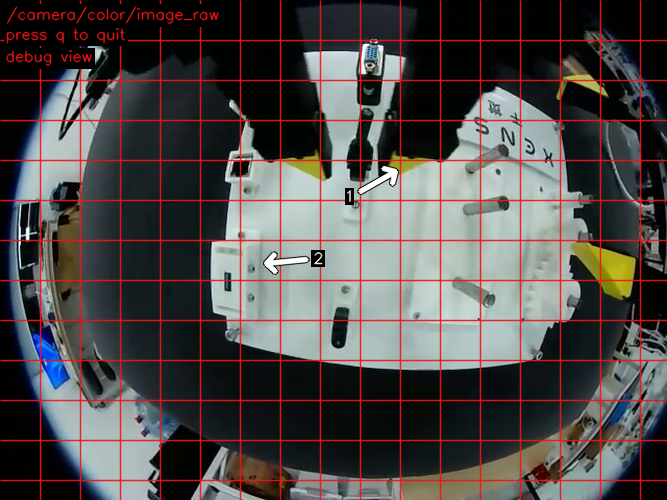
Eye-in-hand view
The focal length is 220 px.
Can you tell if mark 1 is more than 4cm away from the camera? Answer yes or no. yes
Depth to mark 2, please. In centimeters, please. about 14.6cm
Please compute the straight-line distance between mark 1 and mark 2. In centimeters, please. about 10.3cm
